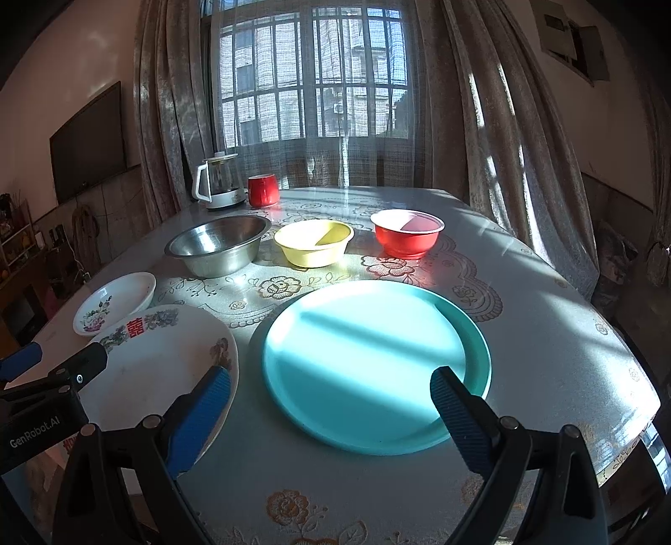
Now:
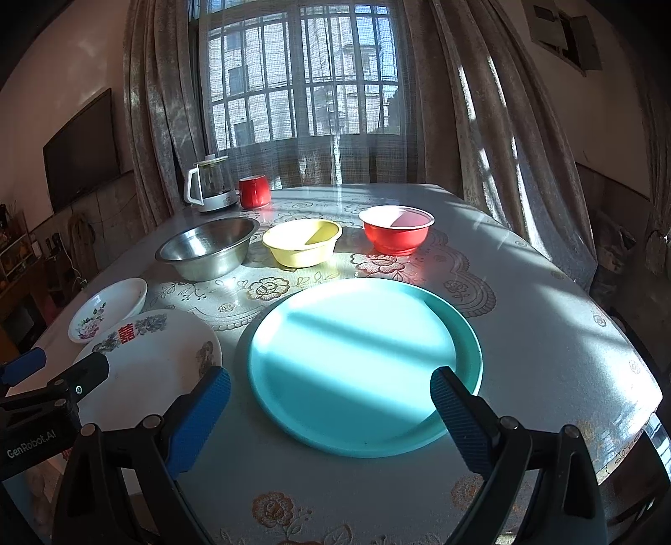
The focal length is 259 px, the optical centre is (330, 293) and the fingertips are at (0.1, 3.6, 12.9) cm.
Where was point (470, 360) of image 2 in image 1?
[479, 363]
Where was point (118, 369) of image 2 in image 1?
[125, 363]
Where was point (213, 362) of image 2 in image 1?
[228, 359]
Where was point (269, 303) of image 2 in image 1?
[281, 302]
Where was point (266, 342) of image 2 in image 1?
[279, 341]
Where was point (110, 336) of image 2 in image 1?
[118, 330]
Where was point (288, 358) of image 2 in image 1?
[302, 356]
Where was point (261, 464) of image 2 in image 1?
[275, 461]
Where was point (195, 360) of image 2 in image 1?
[209, 356]
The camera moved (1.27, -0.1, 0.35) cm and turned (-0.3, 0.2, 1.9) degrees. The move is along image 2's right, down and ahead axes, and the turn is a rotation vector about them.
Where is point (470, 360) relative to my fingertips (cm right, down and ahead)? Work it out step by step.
Match in image 1: (479, 363)
Lens distortion: too large to triangulate
Depth ~ 19.1 cm
Right of the camera ~ 12.0 cm
Down from the camera ~ 5.7 cm
Offset = (right, down, depth) - fingertips = (12.0, 5.7, 19.1) - (0.1, 3.6, 12.9) = (11.9, 2.1, 6.2) cm
Between the fingers? no
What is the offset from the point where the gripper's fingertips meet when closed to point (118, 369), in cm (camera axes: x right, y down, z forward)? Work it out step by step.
Match in image 1: (125, 363)
Lens distortion: too large to triangulate
Depth ~ 19.1 cm
Right of the camera ~ -22.0 cm
Down from the camera ~ 7.9 cm
Offset = (right, down, depth) - fingertips = (-22.0, 7.9, 19.1) - (0.1, 3.6, 12.9) = (-22.1, 4.3, 6.2) cm
Between the fingers? no
